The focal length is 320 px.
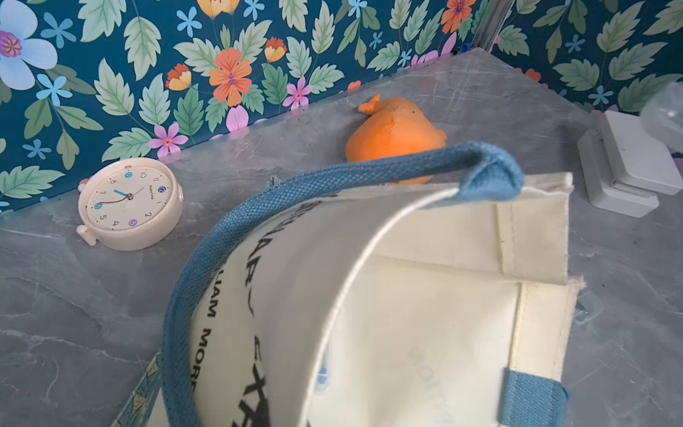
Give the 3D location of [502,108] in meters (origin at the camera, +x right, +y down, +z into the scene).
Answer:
(0.285, -0.177, 0.655)

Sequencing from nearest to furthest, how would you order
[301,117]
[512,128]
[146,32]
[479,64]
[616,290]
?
[146,32], [616,290], [301,117], [512,128], [479,64]

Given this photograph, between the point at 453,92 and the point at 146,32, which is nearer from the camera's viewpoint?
the point at 146,32

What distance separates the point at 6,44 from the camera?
0.295 meters

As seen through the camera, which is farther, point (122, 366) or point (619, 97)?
point (619, 97)

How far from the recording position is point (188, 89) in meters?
0.445

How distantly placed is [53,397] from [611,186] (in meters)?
0.732

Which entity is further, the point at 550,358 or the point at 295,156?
the point at 295,156

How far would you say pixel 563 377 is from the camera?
1.201 feet

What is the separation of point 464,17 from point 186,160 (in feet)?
2.018

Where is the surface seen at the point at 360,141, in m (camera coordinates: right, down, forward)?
(0.020, -0.087, 0.434)

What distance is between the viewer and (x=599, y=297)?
43.5cm

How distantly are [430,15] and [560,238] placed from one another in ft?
1.959

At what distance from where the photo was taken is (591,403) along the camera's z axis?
1.164 feet

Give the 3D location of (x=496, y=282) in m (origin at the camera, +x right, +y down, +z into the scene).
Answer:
(0.097, 0.043, 0.222)

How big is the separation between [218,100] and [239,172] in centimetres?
11.5

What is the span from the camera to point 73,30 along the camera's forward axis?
1.070 ft

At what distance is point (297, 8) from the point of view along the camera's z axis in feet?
1.588

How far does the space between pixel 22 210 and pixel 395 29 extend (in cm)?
67.2

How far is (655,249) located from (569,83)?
0.359 meters

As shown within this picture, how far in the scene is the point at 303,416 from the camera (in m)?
0.067

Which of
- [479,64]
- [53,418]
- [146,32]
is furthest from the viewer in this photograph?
[479,64]

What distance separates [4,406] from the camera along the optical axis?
0.806 ft
